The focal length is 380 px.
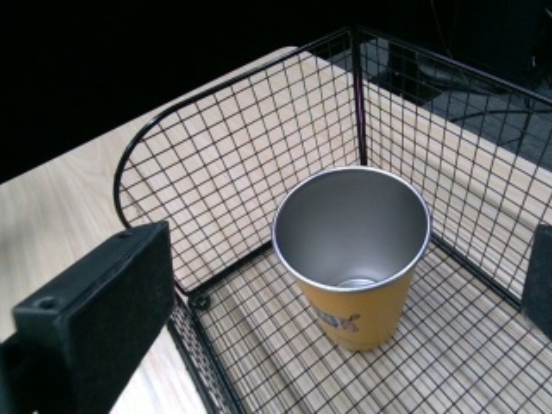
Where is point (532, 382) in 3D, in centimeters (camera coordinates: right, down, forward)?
(16.6, 11.4, 22.7)

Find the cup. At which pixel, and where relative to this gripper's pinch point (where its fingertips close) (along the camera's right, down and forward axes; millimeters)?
(351, 250), offset (39, 27, 173)

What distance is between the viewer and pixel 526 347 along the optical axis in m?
0.241

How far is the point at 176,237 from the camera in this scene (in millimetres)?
391

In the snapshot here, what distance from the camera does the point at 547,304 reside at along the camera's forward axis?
78 millimetres

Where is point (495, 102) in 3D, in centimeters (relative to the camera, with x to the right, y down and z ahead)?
(84.4, -40.1, 136.1)

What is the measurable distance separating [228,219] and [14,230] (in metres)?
0.255

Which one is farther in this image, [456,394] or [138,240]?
[456,394]

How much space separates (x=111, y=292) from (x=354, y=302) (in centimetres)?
14.2

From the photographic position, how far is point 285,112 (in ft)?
1.622

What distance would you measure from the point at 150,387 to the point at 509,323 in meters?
0.269

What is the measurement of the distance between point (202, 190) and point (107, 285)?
36.5 centimetres

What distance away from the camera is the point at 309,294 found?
0.655 feet

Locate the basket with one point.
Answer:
(228, 181)

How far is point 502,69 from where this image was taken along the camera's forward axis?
4.476 feet

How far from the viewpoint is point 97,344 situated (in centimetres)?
6.4

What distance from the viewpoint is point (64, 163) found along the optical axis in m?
0.524

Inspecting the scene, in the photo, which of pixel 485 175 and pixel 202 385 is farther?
pixel 485 175
